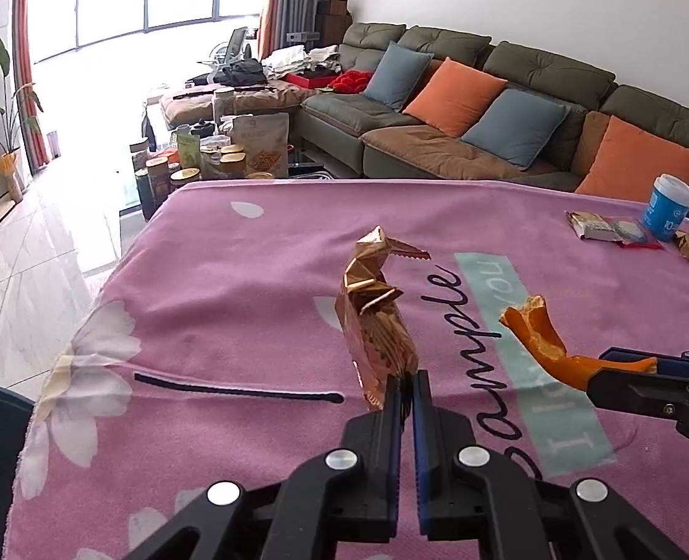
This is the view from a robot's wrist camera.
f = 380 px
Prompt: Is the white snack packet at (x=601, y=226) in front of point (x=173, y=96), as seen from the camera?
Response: Yes.

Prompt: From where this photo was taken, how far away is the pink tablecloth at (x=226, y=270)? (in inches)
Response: 10.6 in.

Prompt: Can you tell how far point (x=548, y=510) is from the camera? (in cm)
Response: 6.0 cm.

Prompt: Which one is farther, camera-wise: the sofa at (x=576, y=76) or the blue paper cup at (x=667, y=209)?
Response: The sofa.

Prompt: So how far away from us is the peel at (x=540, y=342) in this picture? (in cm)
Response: 15.4 cm.

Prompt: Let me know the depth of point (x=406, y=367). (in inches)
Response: 4.8 in.

